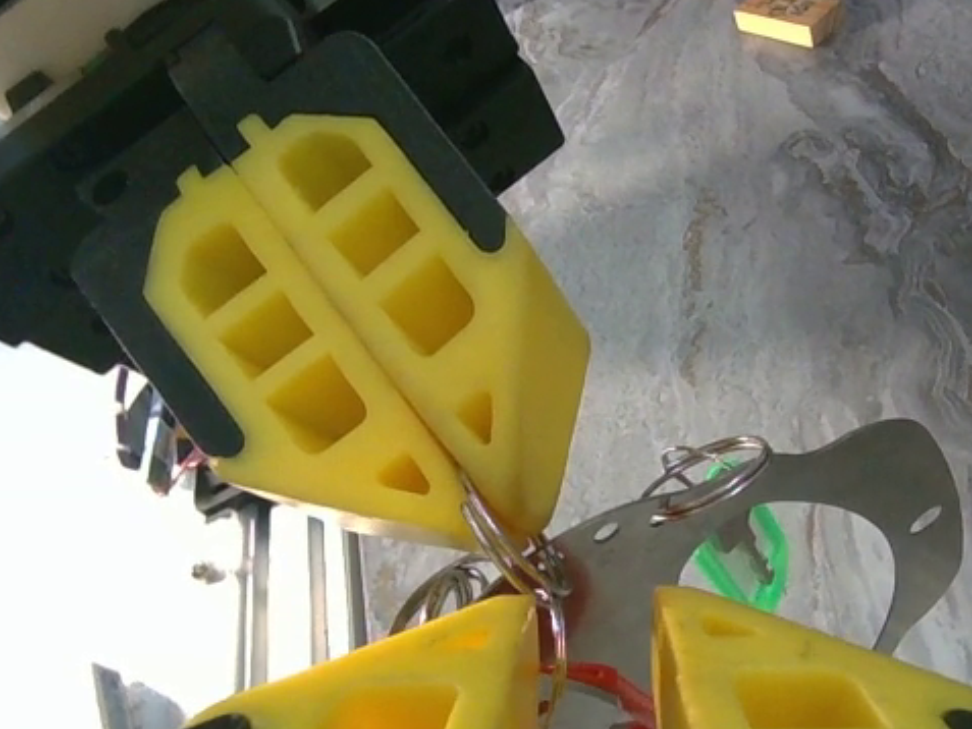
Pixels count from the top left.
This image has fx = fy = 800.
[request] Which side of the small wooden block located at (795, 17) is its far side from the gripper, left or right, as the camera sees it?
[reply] right
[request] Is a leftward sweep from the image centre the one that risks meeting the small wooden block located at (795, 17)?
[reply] no
